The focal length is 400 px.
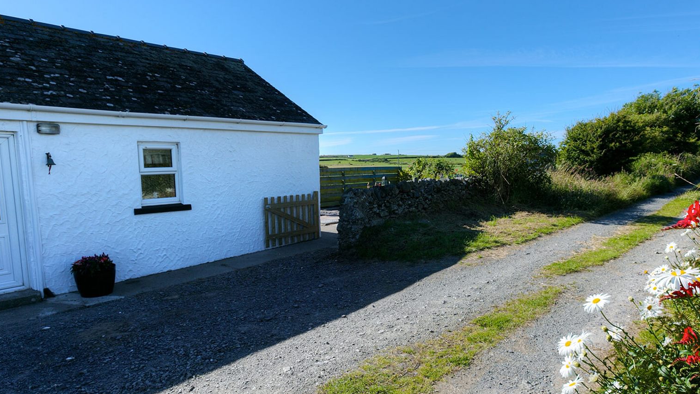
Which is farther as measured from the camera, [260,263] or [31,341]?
[260,263]

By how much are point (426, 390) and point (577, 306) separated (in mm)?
2707

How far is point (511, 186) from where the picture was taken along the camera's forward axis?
41.6 ft

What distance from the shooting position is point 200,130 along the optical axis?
27.8 feet

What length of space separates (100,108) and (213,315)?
4171mm

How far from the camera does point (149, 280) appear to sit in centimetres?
762

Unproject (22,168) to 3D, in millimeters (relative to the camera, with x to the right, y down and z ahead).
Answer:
(-5047, -453, 6449)

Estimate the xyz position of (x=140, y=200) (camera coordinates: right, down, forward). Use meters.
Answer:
(-3.92, 0.05, 7.72)

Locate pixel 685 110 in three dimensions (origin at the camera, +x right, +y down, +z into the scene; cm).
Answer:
(2260, -582, 2520)

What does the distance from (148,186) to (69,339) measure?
3562 mm

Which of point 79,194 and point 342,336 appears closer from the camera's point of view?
point 342,336

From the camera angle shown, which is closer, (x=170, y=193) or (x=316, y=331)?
(x=316, y=331)

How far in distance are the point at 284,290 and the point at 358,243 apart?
2.62m

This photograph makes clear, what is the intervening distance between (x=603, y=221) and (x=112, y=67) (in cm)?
1253

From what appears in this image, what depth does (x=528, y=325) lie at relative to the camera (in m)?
4.52

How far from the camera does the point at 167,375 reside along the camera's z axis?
4.07 metres

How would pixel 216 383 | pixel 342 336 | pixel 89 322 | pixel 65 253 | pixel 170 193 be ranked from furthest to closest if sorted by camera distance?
pixel 170 193
pixel 65 253
pixel 89 322
pixel 342 336
pixel 216 383

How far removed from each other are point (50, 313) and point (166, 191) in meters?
2.94

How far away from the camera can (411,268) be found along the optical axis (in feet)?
23.9

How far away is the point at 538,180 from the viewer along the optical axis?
12702mm

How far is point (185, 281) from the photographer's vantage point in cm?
743

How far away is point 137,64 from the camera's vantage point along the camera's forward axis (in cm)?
895

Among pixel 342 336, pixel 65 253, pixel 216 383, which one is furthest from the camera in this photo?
pixel 65 253
